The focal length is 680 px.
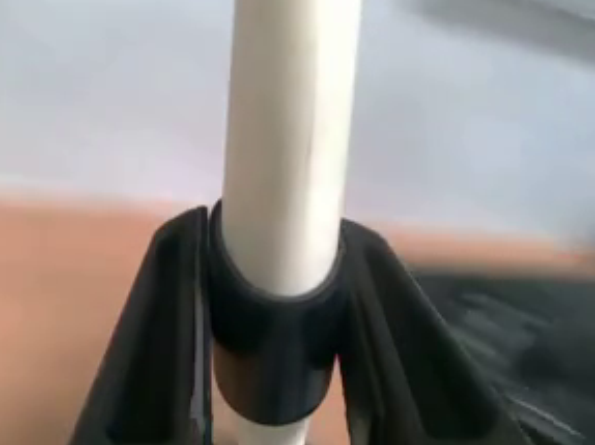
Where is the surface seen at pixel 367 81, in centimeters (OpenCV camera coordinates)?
(8.1, -16.6, 81.6)

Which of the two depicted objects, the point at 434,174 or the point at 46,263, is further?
the point at 434,174

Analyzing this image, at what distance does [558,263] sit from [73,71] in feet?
2.633

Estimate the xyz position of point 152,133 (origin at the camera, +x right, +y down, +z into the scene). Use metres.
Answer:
(-0.164, -0.101, 0.751)

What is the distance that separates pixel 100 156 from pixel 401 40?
36.9cm

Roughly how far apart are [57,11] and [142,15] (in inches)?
3.21

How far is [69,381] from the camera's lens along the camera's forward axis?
56.2 centimetres

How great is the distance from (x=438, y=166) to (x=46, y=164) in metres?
0.543

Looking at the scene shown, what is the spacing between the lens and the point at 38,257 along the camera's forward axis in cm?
65.4

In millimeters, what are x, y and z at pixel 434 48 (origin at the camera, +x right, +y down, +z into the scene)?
(160, -206, 827)

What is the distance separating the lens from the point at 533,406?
2.635 ft

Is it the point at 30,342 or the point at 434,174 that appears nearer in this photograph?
the point at 30,342

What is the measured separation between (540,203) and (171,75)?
70.0cm

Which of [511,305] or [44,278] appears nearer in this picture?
[44,278]

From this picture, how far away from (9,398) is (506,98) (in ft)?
2.390

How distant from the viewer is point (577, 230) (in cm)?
124.8

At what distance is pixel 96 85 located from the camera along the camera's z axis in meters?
0.684

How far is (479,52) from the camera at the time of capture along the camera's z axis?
860 millimetres

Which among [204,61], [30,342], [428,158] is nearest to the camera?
[30,342]

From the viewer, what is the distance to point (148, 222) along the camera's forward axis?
750 mm

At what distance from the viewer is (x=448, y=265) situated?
39.10 inches

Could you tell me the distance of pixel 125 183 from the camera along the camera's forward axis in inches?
30.87

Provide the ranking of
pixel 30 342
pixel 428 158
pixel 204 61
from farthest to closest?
pixel 428 158 → pixel 204 61 → pixel 30 342
